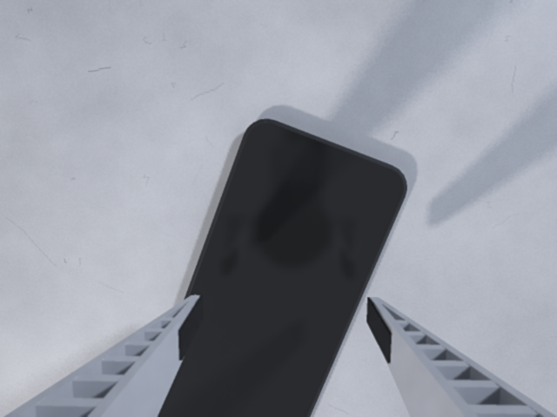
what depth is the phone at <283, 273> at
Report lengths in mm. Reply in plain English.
The range from the camera to the phone at <283, 273> is 161mm.

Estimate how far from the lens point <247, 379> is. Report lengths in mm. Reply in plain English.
Point <247, 379> lies at roughly 168mm from the camera.

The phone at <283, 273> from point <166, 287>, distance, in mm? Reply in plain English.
The distance of the phone at <283, 273> from point <166, 287> is about 58mm.

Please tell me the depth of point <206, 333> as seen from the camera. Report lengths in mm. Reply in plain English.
Measured from the camera, point <206, 333> is 166mm away.

